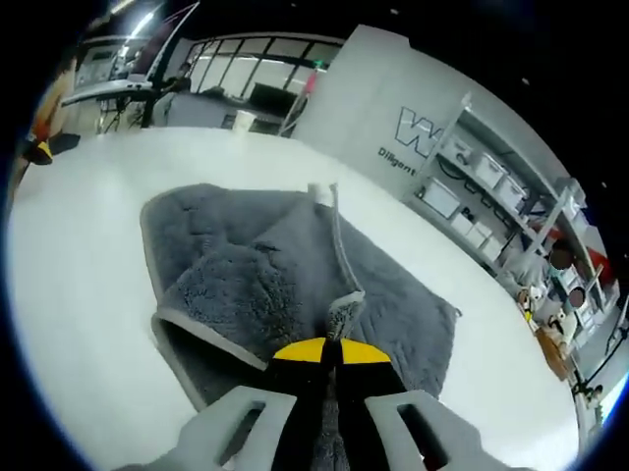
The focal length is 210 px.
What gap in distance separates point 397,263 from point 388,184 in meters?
2.33

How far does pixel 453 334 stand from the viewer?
9.16 inches

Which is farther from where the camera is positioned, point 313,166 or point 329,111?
point 329,111

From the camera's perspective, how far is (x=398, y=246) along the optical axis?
1.415ft

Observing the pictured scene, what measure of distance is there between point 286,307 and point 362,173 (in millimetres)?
2591

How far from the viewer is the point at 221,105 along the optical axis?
1486mm

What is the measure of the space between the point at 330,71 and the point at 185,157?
8.710ft

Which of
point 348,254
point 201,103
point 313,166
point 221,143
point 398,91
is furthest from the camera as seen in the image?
point 398,91

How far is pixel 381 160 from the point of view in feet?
7.76

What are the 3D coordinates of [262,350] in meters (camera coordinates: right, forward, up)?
(-0.036, 0.105, -0.061)

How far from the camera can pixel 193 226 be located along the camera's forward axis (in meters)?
0.18

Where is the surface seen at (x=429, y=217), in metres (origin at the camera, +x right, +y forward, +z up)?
(1.167, 2.127, 0.308)

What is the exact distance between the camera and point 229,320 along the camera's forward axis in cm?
10.9

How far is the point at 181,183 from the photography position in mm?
245

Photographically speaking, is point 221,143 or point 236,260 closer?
point 236,260

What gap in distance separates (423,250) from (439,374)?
1.257 ft

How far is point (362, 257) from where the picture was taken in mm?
287
